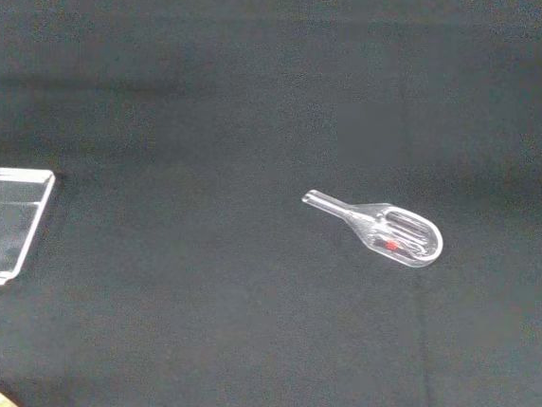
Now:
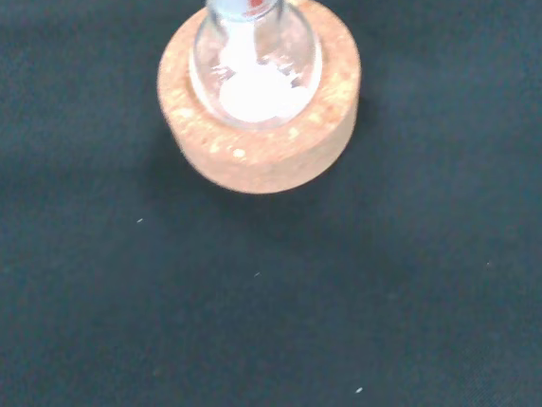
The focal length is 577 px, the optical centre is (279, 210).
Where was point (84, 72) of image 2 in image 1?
out of view
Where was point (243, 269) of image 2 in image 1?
out of view
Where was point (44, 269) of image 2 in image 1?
out of view
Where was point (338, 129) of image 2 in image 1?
out of view
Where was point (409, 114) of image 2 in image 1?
out of view
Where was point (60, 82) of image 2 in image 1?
out of view
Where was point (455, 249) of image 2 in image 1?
out of view
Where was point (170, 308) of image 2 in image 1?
out of view
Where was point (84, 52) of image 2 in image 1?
out of view
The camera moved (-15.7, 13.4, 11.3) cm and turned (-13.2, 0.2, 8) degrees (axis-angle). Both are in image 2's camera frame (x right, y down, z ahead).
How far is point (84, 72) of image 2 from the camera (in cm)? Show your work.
In image 1: out of view, so can't triangulate
Depth: about 26.5 cm
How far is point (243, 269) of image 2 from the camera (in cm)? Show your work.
In image 1: out of view, so can't triangulate
Depth: about 22.5 cm
